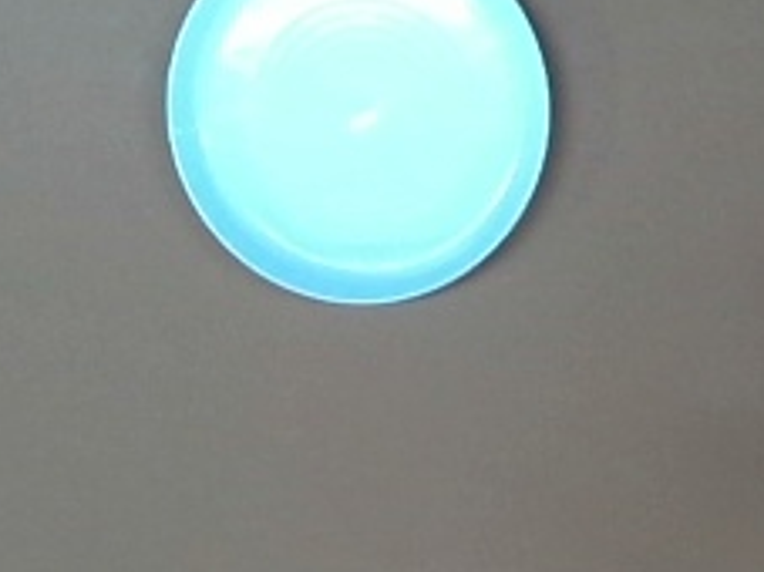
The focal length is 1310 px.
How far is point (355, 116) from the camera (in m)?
0.64
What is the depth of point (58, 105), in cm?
65.1
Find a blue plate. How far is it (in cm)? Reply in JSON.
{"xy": [355, 99], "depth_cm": 63.5}
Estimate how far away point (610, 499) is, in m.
0.67
